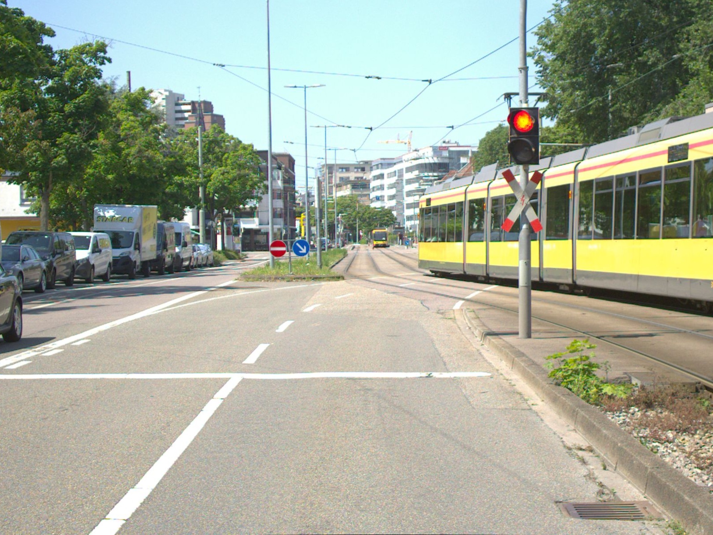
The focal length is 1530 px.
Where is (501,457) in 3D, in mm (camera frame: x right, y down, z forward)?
(1011, 1317, 10672)

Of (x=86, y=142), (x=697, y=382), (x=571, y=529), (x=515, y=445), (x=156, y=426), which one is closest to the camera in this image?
(x=571, y=529)

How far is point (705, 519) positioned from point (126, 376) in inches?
388

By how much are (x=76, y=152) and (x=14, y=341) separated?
38.4 m

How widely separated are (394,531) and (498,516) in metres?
0.78

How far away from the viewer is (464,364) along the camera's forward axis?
17990 mm

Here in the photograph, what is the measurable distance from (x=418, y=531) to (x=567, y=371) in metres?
7.69

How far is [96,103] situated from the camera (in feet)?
201

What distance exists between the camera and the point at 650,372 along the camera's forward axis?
1534 centimetres

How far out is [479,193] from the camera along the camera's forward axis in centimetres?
4697

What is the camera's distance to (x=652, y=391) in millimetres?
13623

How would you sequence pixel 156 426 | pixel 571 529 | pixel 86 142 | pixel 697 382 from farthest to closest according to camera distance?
pixel 86 142, pixel 697 382, pixel 156 426, pixel 571 529

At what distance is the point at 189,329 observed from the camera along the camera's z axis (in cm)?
2505

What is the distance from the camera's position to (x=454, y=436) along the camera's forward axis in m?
11.9

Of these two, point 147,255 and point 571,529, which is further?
point 147,255

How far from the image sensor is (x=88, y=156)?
61042mm

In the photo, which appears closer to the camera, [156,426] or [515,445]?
[515,445]

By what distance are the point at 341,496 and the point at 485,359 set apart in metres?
9.80

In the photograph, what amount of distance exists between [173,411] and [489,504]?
16.2 feet

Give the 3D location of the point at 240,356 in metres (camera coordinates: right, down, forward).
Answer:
(-1.45, 1.11, 19.15)

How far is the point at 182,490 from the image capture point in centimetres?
921

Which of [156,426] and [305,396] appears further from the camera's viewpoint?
[305,396]

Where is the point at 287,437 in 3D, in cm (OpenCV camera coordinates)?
(-53, 130, 1178)
